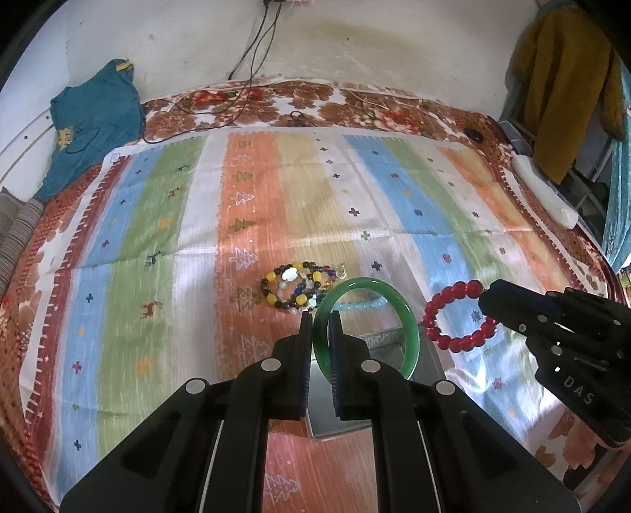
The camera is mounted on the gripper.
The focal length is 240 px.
the point at (449,157) depth (centimeters): 66.5
the point at (217,113) distance from viewpoint (centimeters): 61.7
the point at (199,283)-the point at (425,250) closer to camera: point at (199,283)
depth at the point at (250,356) (centimeters): 25.3
